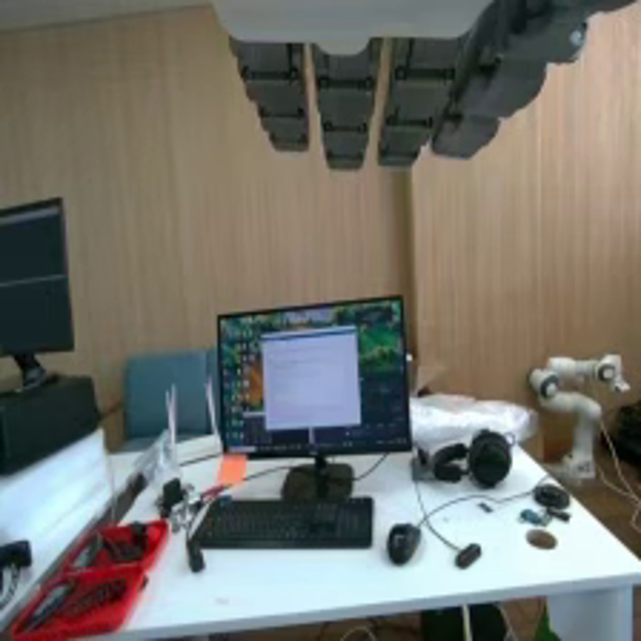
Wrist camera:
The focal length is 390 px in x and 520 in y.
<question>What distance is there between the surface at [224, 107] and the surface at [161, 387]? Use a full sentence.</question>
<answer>The distance from the surface at [224, 107] to the surface at [161, 387] is 1.49 metres.</answer>
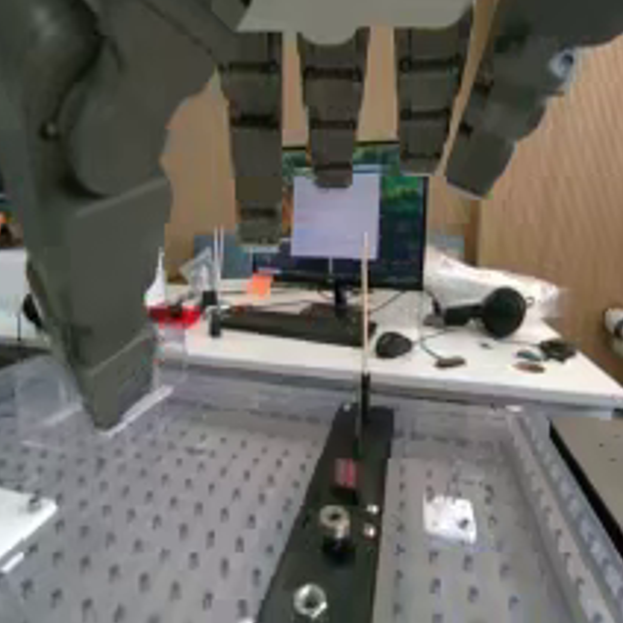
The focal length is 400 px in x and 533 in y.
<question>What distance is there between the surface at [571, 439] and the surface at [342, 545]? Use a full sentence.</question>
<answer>The distance from the surface at [571, 439] to the surface at [342, 545] is 0.32 metres.</answer>
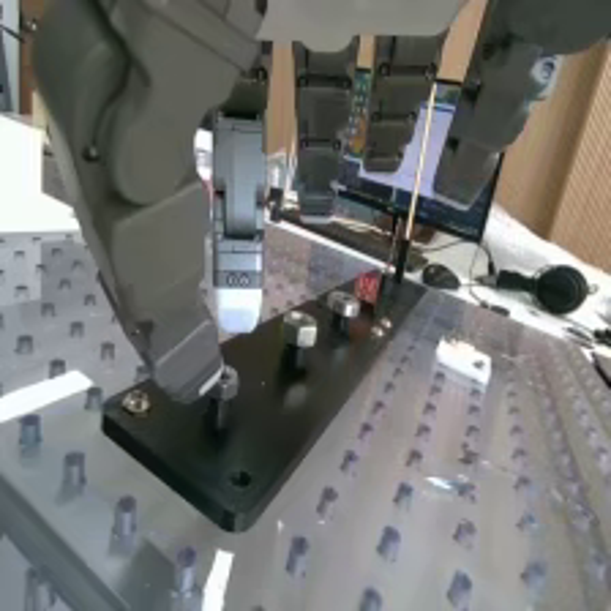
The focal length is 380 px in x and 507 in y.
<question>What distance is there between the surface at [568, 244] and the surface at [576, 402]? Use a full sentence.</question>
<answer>The distance from the surface at [568, 244] to the surface at [576, 402] is 2.42 metres.</answer>
